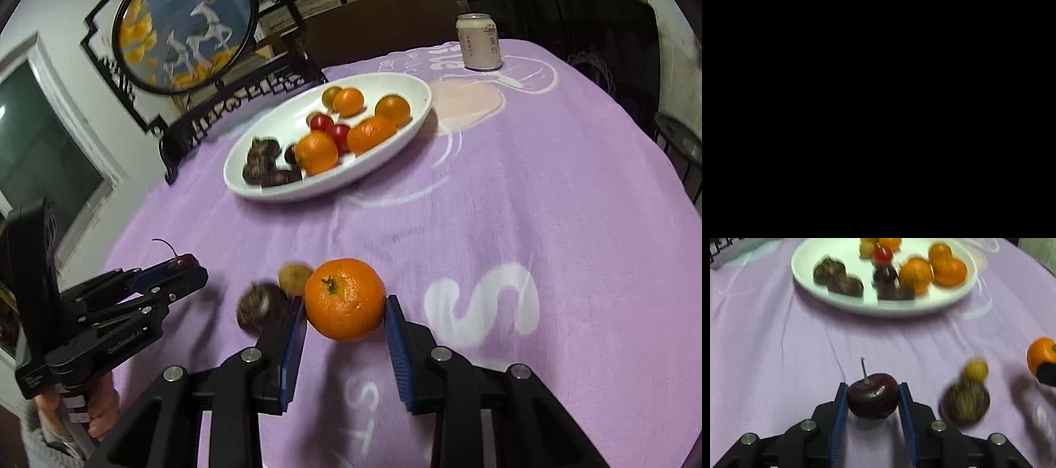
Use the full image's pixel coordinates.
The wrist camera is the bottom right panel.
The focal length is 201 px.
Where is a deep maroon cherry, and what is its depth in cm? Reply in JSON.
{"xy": [872, 396], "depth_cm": 10.4}
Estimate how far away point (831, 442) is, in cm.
7.0
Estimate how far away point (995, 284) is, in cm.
26.6
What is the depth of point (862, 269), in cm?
27.3
